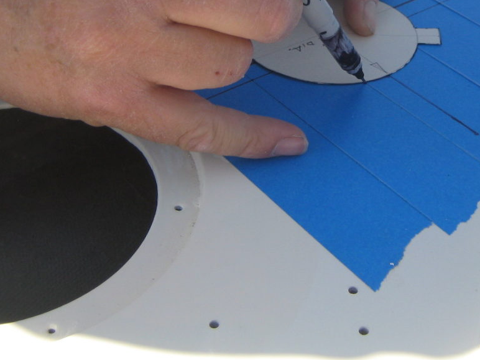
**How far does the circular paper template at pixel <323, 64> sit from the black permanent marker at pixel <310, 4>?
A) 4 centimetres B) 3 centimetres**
A) 4 centimetres

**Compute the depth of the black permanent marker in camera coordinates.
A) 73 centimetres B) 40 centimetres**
B) 40 centimetres

